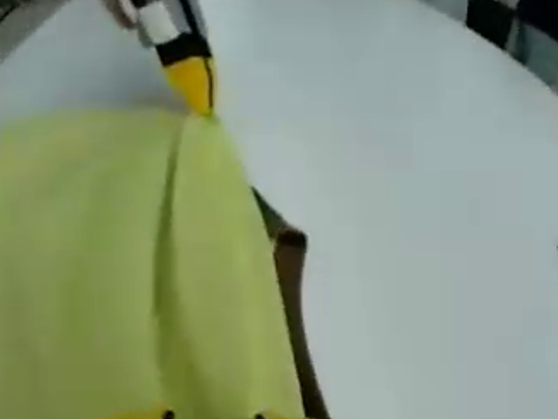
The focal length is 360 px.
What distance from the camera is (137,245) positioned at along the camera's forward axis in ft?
0.585

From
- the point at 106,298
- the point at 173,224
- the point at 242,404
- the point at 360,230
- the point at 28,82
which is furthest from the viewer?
the point at 28,82

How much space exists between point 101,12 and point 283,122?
0.510m

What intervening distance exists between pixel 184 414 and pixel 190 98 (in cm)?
21.7

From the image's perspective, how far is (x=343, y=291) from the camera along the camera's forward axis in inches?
7.49

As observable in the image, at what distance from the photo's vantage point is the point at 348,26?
0.616m

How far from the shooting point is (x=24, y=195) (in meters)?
0.188

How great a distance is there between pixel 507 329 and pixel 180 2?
333 mm

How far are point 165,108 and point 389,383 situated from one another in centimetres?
27.1

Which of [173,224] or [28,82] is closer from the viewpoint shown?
[173,224]

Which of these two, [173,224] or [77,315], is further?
[173,224]

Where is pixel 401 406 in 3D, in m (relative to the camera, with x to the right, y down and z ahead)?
(0.062, 0.089, 0.148)

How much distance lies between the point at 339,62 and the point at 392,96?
9.4 cm

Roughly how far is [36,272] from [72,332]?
43 millimetres

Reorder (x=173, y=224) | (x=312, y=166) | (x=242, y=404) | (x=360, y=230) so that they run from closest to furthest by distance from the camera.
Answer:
1. (x=242, y=404)
2. (x=173, y=224)
3. (x=360, y=230)
4. (x=312, y=166)

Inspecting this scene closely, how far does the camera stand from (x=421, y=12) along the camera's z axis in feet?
3.319

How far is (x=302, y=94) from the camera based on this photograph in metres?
0.352

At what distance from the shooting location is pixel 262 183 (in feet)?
0.798

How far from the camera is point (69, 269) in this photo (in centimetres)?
16.0

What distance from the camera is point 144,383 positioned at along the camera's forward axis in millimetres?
128

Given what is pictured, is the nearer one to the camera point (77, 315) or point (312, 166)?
point (77, 315)

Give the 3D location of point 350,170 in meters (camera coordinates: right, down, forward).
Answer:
(0.054, -0.030, 0.271)

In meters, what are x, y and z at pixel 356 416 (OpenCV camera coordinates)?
(0.038, 0.090, 0.142)
